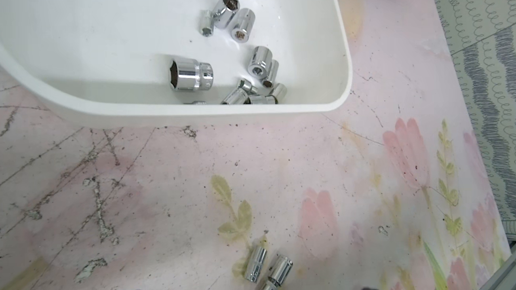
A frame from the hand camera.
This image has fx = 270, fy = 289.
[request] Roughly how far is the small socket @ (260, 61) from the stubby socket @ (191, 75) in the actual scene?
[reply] 0.072 meters
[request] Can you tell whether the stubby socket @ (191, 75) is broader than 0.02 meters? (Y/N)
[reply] Y
